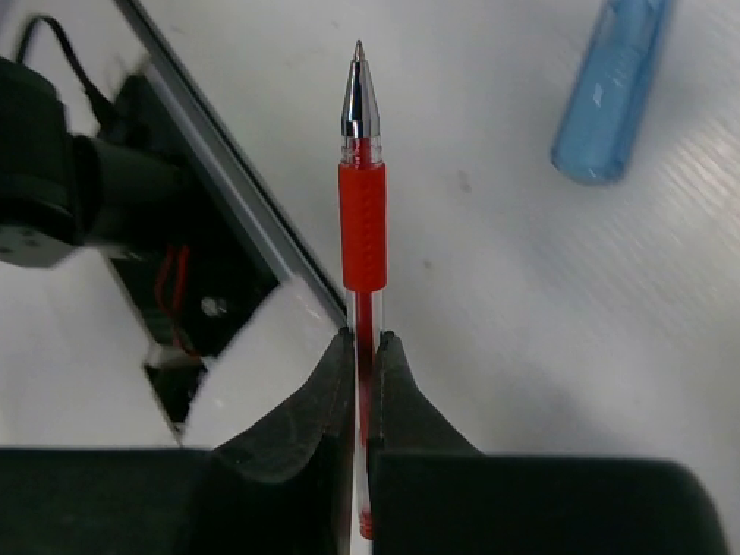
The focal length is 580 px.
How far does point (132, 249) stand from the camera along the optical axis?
33.8 cm

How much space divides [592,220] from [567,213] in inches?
0.41

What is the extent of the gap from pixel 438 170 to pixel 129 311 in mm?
251

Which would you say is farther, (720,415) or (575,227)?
(575,227)

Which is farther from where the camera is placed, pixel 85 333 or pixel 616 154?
pixel 85 333

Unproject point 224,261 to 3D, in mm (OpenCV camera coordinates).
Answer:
(-83, -9, 331)

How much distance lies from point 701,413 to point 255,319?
21.8cm

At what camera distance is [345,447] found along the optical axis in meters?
0.081

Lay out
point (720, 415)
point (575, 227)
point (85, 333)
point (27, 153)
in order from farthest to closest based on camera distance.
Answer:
point (85, 333) > point (27, 153) > point (575, 227) > point (720, 415)

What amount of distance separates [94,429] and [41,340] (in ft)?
0.335

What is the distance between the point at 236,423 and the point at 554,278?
0.639 ft

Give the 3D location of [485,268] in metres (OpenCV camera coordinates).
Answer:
(0.049, -0.004, 0.244)

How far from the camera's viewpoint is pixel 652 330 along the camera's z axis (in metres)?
0.204

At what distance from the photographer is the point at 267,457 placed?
74 millimetres

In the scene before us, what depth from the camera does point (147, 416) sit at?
0.382 m

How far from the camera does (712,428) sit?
192mm

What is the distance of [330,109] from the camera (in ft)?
0.981

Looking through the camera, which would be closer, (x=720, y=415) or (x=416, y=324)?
(x=720, y=415)

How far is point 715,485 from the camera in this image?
0.626 feet

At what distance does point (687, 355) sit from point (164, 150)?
0.314 metres

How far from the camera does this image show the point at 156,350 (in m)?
0.380

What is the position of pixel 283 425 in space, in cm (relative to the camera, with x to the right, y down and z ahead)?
(-1.3, 2.3, 8.9)

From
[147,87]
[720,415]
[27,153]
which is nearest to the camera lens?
[720,415]
